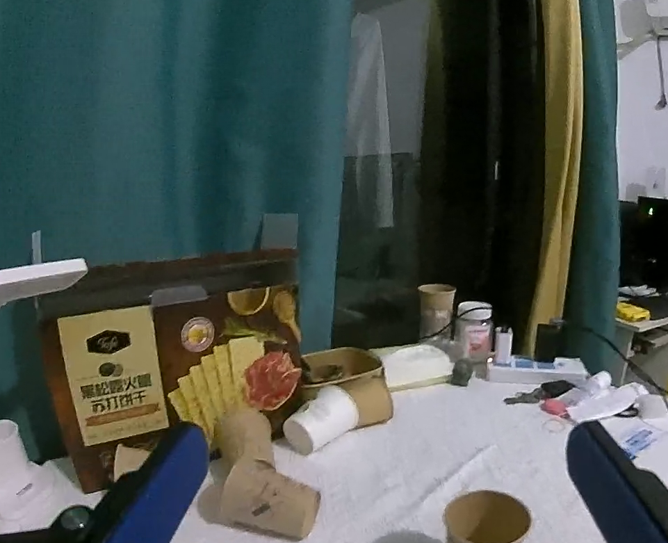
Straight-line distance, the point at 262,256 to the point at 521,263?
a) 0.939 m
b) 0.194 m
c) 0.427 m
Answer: a
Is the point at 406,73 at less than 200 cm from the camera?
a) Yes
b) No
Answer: a
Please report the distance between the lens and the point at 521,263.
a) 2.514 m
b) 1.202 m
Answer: b
